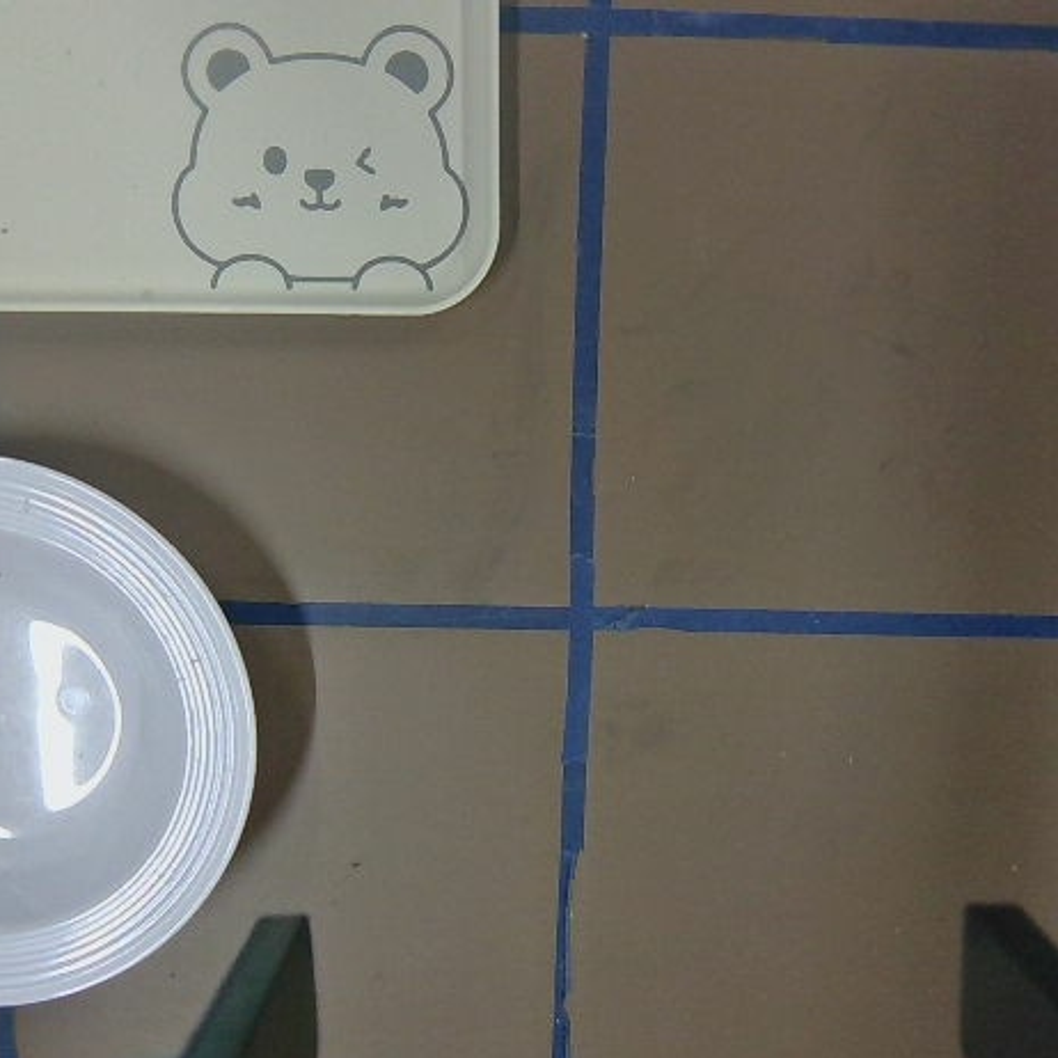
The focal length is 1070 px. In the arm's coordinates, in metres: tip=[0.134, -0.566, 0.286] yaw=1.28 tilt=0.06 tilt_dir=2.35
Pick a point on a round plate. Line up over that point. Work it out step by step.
Round plate: at (35, 731)
Spot straight below the gripper: (563, 644)
Gap right in the image ≈ -0.221 m
Gap up in the image ≈ -0.031 m
Image right, in the arm's axes = (cos(yaw), sin(yaw)) = (cos(1.28), sin(1.28)) = (0.287, 0.958)
Image up, in the arm's axes = (-sin(yaw), cos(yaw)) = (-0.958, 0.287)
Move = gap right × image right + gap up × image up = -0.221 × (0.287, 0.958) + (-0.031) × (-0.958, 0.287) = (-0.034, -0.221) m
New position = tip + move = (0.134, -0.566) + (-0.034, -0.221) = (0.100, -0.787) m
Length of the move = √((-0.034)² + (-0.221)²) = 0.224 m
Lined up before moving (within 0.02 m)? 0.224 ≥ 0.02, so no
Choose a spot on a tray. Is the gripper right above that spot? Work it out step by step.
Tray: at (56, 154)
Spot straight below the gripper: (563, 644)
Gap right in the image ≈ -0.196 m
Gap up in the image ≈ 0.201 m
Image right, in the arm's axes = (cos(yaw), sin(yaw)) = (cos(1.28), sin(1.28)) = (0.287, 0.958)
Image up, in the arm's axes = (-sin(yaw), cos(yaw)) = (-0.958, 0.287)
Move = gap right × image right + gap up × image up = -0.196 × (0.287, 0.958) + 0.201 × (-0.958, 0.287) = (-0.249, -0.130) m
New position = tip + move = (0.134, -0.566) + (-0.249, -0.130) = (-0.115, -0.696) m
Length of the move = √((-0.249)² + (-0.130)²) = 0.281 m
Lined up (within 0.02 m)? 0.281 ≥ 0.02, so no
